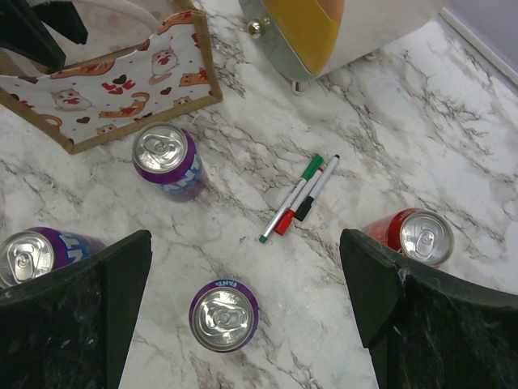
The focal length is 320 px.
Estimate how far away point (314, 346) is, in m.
0.385
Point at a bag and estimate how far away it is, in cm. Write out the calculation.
Pixel: (89, 104)
Edges: (29, 121), (210, 47)
Apparent span = √((210 − 29)² + (121 − 47)²) = 196 px
Physical span ≈ 21.1 cm
Distance = focal length × physical span / apparent span = 320 × 21.1 / 196 = 34.4 cm
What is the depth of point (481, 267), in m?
0.416
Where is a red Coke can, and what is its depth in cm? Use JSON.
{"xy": [416, 232], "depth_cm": 30.4}
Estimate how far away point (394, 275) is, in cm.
9.4
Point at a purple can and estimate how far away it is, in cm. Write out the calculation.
Pixel: (166, 158)
Edges: (154, 183), (190, 135)
Apparent span = √((190 − 154)² + (183 − 135)²) = 60 px
Physical span ≈ 6.0 cm
Distance = focal length × physical span / apparent span = 320 × 6.0 / 60 = 32.0 cm
